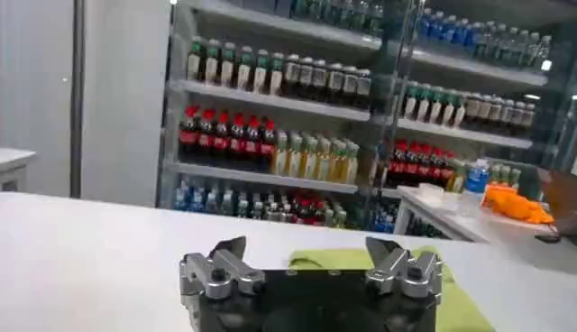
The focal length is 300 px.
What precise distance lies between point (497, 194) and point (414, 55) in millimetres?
725

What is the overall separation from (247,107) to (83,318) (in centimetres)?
135.8

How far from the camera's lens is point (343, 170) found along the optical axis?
57.06 inches

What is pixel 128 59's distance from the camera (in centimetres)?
174.3

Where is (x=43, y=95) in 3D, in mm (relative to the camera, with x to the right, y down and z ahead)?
(-1412, -414, 1712)

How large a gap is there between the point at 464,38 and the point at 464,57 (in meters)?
0.092

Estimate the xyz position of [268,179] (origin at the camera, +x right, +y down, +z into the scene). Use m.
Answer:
(-0.084, 0.057, 1.354)

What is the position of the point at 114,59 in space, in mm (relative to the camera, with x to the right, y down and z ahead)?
(-1017, -627, 1737)

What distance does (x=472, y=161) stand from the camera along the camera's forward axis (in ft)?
5.544

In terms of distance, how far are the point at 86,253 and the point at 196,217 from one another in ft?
0.725

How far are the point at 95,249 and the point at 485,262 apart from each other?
784 mm

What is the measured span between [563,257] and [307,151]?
37.27 inches

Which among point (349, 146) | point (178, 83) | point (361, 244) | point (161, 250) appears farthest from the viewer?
point (349, 146)

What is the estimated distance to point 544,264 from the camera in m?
0.714

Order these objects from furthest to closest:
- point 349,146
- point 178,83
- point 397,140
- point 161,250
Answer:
point 397,140 > point 349,146 > point 178,83 > point 161,250

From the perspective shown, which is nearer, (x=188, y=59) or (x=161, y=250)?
(x=161, y=250)

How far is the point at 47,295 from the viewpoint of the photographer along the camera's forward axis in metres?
0.367

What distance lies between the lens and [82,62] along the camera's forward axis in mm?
1716

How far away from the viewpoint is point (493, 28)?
1505mm

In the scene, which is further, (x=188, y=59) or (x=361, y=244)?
(x=188, y=59)

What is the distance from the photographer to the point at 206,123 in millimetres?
1318

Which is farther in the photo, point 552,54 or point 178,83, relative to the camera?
point 552,54

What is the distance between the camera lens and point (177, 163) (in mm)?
1299
